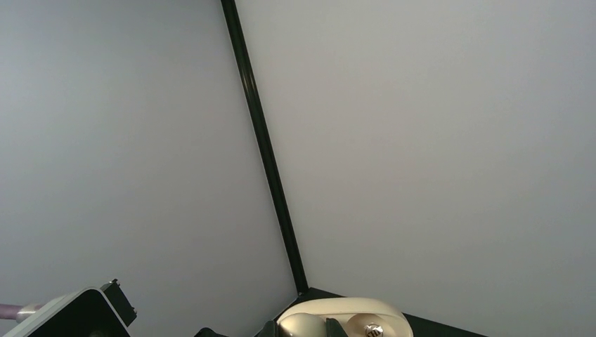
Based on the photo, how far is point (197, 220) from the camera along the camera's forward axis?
776mm

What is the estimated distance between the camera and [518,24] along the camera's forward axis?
0.470 metres

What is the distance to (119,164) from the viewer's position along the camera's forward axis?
656mm

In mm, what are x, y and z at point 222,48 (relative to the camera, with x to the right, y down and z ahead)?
(-208, -348, 873)

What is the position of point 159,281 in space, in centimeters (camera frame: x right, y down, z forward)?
(-31.1, 26.0, 69.8)

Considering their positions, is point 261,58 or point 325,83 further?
point 261,58

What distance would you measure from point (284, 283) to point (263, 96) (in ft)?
1.938

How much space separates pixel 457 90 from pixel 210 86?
60.3 centimetres

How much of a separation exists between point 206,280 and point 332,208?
382 mm

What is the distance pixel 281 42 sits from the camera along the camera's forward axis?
0.801 m

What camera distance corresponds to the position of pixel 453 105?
56.4 centimetres

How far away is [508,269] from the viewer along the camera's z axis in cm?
57.7

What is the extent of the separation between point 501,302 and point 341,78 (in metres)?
0.578

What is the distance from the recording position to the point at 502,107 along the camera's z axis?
1.688 feet

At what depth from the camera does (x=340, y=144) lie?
76.1cm

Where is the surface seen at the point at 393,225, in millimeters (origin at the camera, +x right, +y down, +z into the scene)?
(235, 132, 723)

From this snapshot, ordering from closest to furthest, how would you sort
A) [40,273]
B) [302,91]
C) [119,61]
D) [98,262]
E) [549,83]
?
[549,83]
[40,273]
[98,262]
[119,61]
[302,91]

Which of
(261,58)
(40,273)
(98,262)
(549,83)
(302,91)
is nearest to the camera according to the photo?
(549,83)

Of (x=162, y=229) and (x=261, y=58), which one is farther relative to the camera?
(x=261, y=58)

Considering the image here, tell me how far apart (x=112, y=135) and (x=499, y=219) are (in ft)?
2.612

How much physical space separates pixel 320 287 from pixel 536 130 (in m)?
0.713

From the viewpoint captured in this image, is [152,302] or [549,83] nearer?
[549,83]

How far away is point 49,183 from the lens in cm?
56.8
